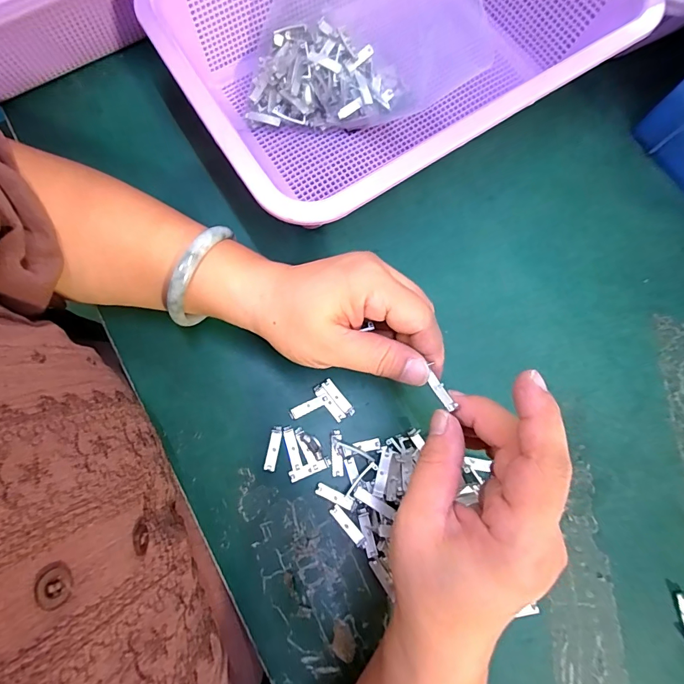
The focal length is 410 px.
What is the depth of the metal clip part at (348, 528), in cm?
26.3
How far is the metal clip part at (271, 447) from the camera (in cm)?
27.5
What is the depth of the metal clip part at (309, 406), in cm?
28.1
